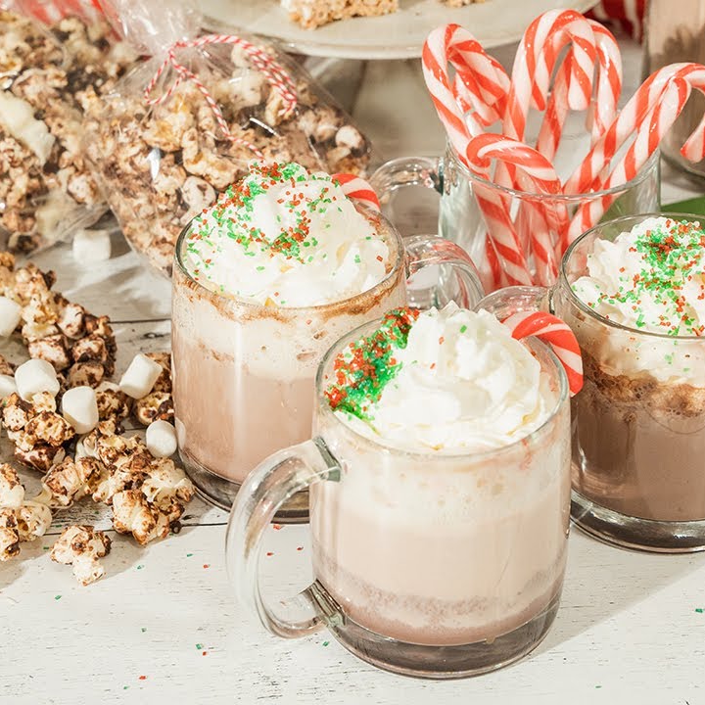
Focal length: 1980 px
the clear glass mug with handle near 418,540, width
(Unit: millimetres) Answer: ~113 mm.
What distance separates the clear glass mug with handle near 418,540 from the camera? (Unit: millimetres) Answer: ~617 mm.
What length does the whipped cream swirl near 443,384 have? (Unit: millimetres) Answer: ~68 mm.
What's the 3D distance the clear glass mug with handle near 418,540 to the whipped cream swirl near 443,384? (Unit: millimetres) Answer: ~50 mm.
